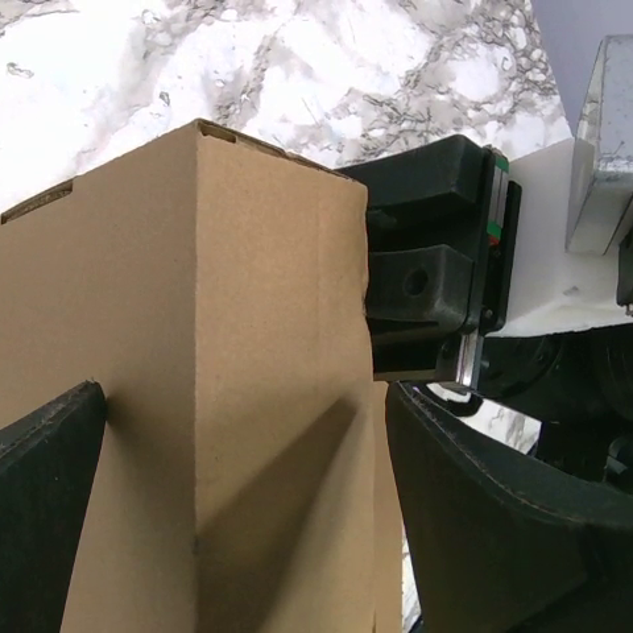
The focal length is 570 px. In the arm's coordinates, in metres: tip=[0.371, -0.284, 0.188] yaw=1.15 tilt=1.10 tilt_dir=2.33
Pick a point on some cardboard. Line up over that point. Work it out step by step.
Cardboard: pixel (166, 280)
Spot straight below the gripper: (243, 395)
Gap right in the image ~ -0.024 m
Gap up in the image ~ 0.027 m
Image right, in the arm's axes = (cos(yaw), sin(yaw)) = (cos(1.15), sin(1.15)) = (0.408, 0.913)
Image up, in the arm's axes = (-sin(yaw), cos(yaw)) = (-0.913, 0.408)
Move = gap right * image right + gap up * image up = -0.024 * (0.408, 0.913) + 0.027 * (-0.913, 0.408) = (-0.034, -0.011) m
Goal = tip + move = (0.371, -0.284) + (-0.034, -0.011) = (0.337, -0.295) m
Distance to move = sqrt((-0.034)**2 + (-0.011)**2) = 0.036 m
Lined up before moving (within 0.02 m)? 0.036 >= 0.02, so no
